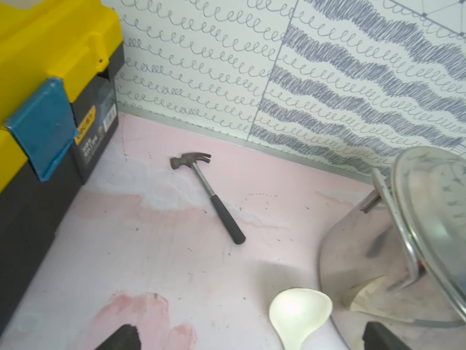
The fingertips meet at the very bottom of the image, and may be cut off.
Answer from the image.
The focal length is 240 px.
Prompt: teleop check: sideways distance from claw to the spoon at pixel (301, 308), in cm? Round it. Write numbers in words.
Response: Right six centimetres

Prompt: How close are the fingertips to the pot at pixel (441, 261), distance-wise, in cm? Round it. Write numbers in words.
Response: Nineteen centimetres

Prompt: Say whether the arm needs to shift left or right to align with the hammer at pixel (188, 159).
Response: Left

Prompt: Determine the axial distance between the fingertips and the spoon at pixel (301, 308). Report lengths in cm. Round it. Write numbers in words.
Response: Fifteen centimetres

